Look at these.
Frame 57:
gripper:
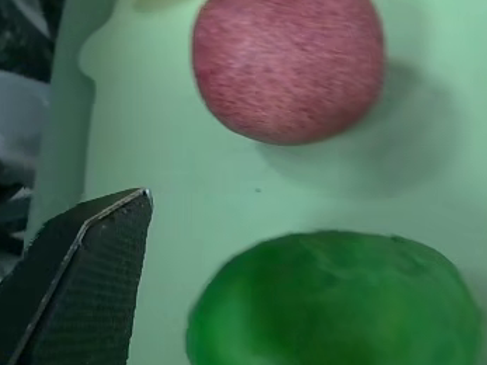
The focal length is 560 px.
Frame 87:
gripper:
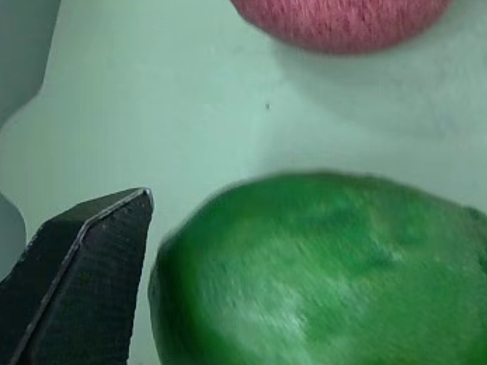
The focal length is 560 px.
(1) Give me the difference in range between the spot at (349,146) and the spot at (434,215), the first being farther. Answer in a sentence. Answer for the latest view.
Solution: The distance from the camera to the spot at (349,146) exceeds that to the spot at (434,215) by 7.0 centimetres.
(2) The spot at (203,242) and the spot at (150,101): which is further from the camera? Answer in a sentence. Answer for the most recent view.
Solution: Seen from the camera, of the spot at (203,242) and the spot at (150,101) the further one is the spot at (150,101).
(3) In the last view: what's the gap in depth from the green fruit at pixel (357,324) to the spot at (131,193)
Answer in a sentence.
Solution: Relative to the green fruit at pixel (357,324), the spot at (131,193) is further back by 2.6 centimetres.
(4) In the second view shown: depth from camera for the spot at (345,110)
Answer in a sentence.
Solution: From where the picture was taken, the spot at (345,110) is about 15.3 centimetres away.
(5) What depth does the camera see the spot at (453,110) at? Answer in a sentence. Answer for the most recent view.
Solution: The range from the camera to the spot at (453,110) is 14.6 centimetres.
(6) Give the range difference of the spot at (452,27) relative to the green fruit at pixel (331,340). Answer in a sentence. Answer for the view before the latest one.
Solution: Taking the green fruit at pixel (331,340) as the reference, the spot at (452,27) is farther away by 9.7 centimetres.
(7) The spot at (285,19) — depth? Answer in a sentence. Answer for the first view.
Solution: The distance between the lens and the spot at (285,19) is 16.7 centimetres.
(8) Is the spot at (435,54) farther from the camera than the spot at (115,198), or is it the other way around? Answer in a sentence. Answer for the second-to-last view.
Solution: When the spot at (435,54) and the spot at (115,198) are compared by camera distance, the farther is the spot at (435,54).
